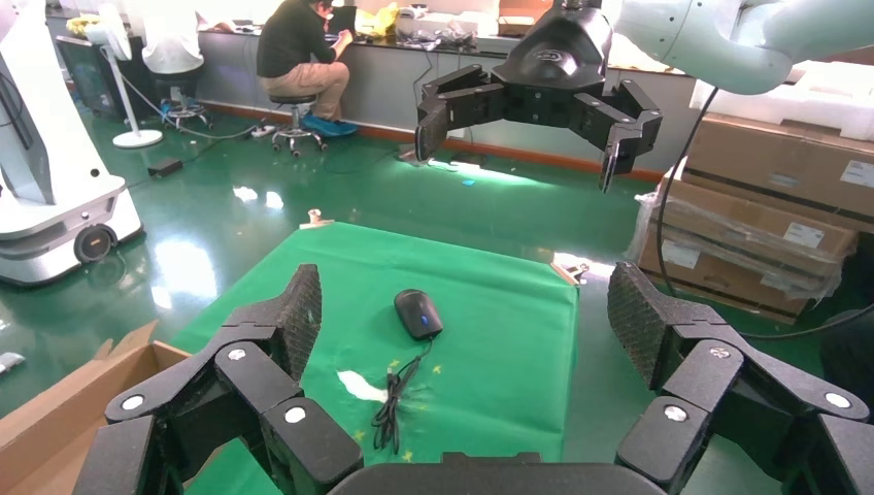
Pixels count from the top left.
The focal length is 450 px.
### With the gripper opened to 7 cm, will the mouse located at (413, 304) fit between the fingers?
yes

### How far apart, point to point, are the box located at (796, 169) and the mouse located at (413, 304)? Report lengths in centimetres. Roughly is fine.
153 cm

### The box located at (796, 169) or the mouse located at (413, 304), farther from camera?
the box

